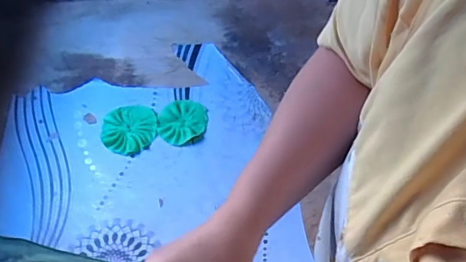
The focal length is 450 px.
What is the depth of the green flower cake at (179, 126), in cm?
62.8
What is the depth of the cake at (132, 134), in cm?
62.7
